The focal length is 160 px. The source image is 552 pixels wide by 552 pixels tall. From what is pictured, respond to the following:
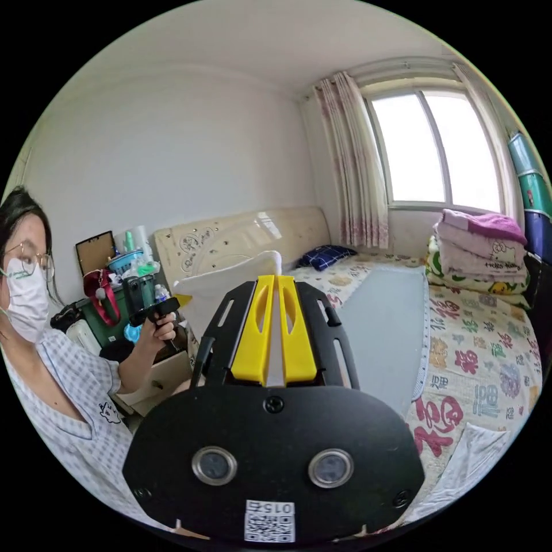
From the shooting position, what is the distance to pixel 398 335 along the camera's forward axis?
603 millimetres

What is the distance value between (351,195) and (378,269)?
97.4cm

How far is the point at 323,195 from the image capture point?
207.1 centimetres

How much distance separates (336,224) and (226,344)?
2.329m

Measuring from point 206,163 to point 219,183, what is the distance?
230mm

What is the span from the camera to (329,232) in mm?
2217

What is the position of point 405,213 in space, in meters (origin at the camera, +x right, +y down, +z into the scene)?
(1.403, -0.731, 1.344)

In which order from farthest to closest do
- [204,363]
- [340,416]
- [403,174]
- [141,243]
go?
[403,174] → [141,243] → [204,363] → [340,416]

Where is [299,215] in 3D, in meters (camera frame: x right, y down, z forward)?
(0.279, -0.806, 1.910)

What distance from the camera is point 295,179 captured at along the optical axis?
6.068ft

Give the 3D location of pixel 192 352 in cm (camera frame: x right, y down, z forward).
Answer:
(-44.5, 38.0, 74.5)

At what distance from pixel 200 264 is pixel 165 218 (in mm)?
486

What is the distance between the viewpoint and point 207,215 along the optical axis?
1290mm

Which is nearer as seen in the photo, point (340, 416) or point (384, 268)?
point (340, 416)

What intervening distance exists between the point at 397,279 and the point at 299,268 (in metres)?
0.982

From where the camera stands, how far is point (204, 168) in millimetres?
1170

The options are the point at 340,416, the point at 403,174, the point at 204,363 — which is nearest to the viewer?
the point at 340,416

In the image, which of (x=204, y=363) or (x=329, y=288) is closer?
(x=204, y=363)

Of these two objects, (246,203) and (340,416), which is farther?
(246,203)

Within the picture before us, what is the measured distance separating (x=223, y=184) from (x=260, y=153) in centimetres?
61.8

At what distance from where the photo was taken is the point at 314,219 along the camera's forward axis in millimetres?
2055

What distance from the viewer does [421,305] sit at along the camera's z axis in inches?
28.80

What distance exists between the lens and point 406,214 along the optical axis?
1344 millimetres
